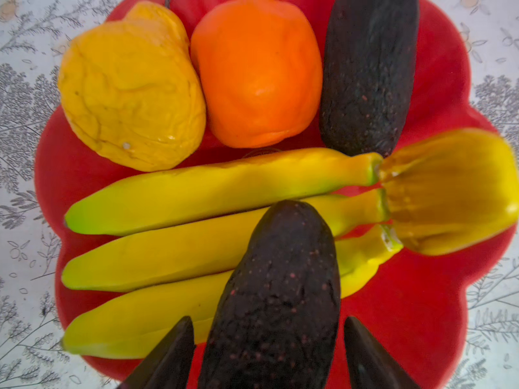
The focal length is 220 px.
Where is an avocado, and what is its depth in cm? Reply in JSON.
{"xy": [277, 276], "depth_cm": 7.1}
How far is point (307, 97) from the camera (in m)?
0.116
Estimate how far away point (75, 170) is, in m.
0.130
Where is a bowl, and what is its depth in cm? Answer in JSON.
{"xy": [432, 320], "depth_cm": 10.4}
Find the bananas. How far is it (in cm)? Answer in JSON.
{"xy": [187, 192], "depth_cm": 10.5}
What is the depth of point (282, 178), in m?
0.101
